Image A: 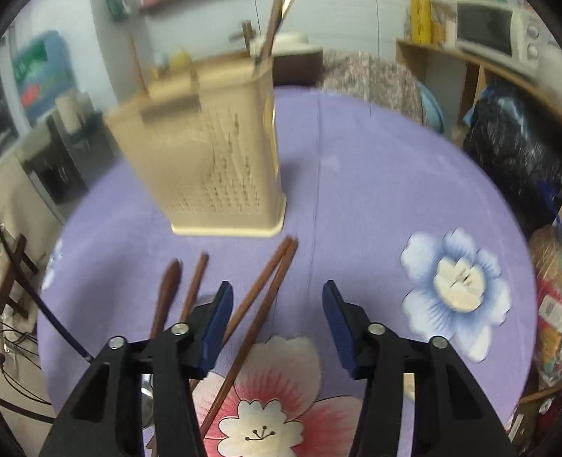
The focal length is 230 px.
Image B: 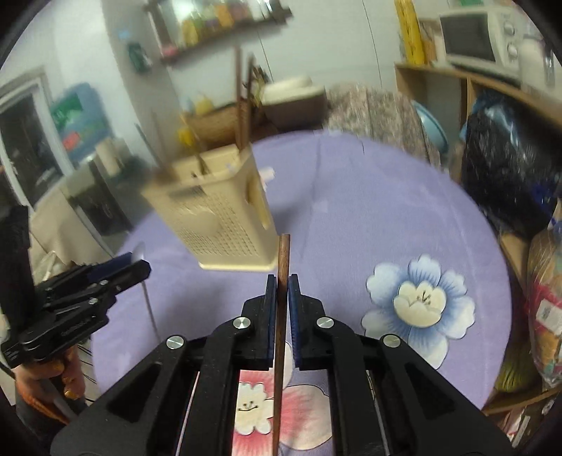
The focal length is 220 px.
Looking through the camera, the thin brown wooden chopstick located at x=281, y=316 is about 115 mm away.
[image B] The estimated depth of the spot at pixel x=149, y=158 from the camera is 909 mm.
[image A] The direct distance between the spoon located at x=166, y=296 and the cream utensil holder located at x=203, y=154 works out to 131 mm.
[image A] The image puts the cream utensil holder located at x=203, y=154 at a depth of 151 mm.
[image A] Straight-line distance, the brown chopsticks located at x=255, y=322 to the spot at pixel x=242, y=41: 1186 mm.
